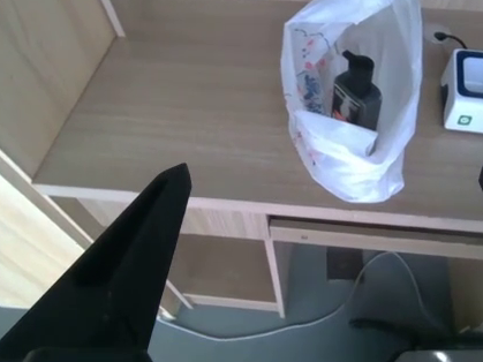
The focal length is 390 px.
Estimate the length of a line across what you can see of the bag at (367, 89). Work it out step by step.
Actual size ≈ 17.9 cm
Edge pixels: (284, 89), (420, 89)
Apparent size = 420 − 284 = 136 px
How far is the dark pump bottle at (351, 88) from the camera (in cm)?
51.4
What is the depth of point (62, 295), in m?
0.08
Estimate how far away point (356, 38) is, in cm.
63.9
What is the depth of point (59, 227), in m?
0.61
